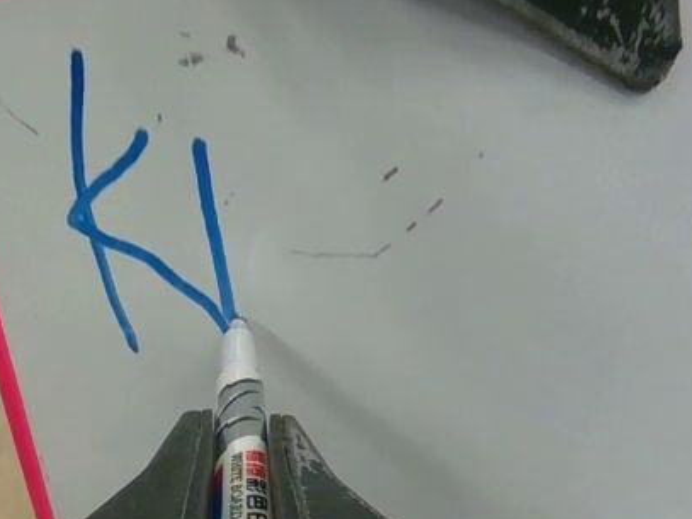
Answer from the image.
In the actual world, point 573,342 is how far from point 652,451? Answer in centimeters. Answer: 3.9 centimeters
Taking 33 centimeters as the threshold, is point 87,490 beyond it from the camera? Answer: no
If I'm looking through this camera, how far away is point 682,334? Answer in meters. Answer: 0.193 meters
